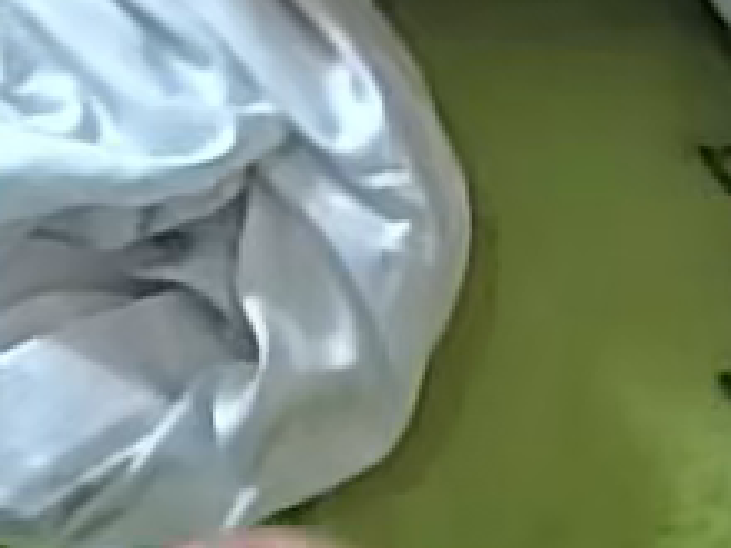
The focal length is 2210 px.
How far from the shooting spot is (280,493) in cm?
76.4

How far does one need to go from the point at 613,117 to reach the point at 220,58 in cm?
17.0

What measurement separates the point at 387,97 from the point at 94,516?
17.5cm

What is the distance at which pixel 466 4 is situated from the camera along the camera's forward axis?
2.781 feet

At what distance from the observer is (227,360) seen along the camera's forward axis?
30.71 inches

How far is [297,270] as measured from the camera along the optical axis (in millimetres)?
751

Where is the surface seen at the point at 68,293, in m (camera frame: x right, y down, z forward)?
(-0.106, 0.007, 0.785)

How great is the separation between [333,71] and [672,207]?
0.157 meters

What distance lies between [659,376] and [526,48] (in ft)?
0.445

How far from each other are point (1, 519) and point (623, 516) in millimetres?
224

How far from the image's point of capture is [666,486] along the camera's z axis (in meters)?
0.811

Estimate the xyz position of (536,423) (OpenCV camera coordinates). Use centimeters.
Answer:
(6.3, 5.5, 81.8)

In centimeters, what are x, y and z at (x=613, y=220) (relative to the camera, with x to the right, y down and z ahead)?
(9.3, -2.0, 84.0)

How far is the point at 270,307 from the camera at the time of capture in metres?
0.740

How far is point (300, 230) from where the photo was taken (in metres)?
0.755

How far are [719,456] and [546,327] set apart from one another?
0.079 m

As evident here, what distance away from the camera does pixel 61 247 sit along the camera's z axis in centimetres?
78.9

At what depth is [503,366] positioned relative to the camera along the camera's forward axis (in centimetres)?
82.3
